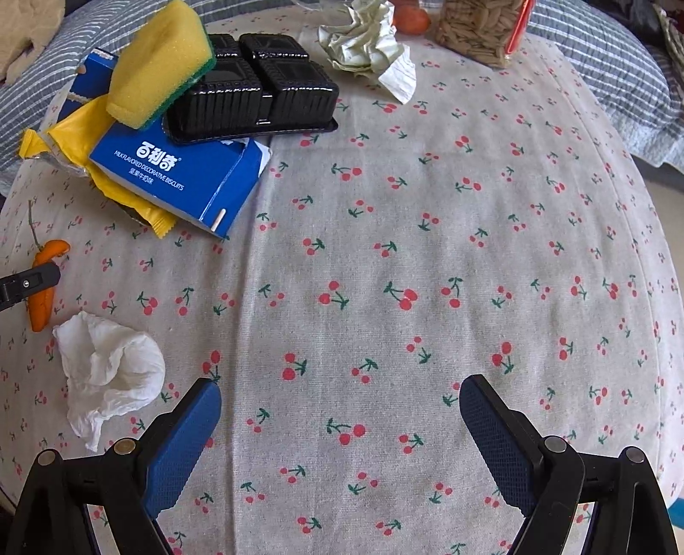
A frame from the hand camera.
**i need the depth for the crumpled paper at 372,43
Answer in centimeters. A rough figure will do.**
Approx. 19 centimeters

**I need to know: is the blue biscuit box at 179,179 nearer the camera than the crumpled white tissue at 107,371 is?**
No

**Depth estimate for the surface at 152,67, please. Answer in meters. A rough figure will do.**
Approx. 0.10 meters

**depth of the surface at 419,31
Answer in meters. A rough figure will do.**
Approx. 0.24 meters

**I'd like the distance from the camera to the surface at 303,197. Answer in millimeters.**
Approx. 186 millimeters

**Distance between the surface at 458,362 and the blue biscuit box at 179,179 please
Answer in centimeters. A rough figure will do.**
Approx. 18 centimeters

